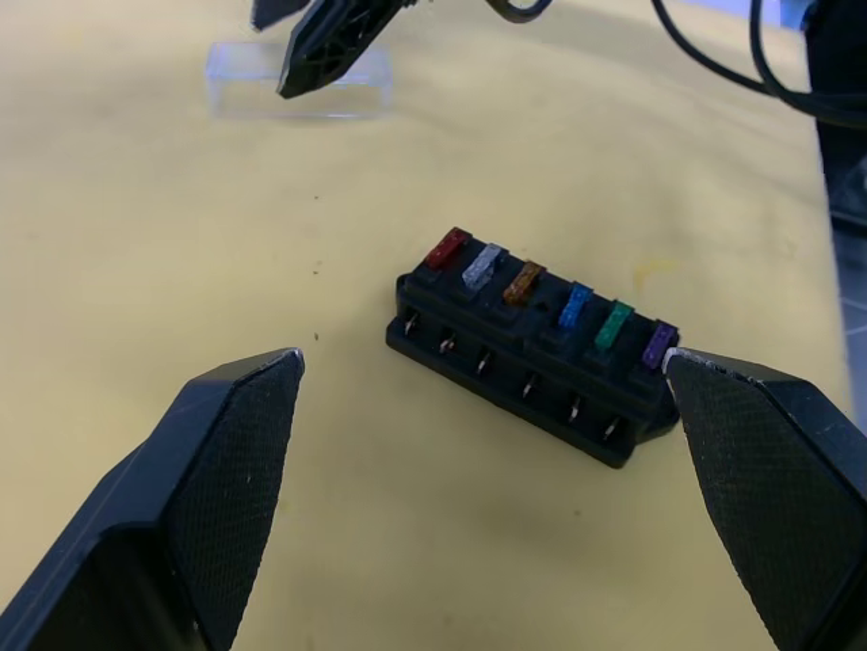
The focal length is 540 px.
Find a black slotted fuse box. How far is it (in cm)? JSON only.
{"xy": [535, 346], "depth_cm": 16.3}
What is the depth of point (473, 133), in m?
0.271
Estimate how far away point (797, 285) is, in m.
0.233
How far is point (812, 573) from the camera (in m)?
0.063
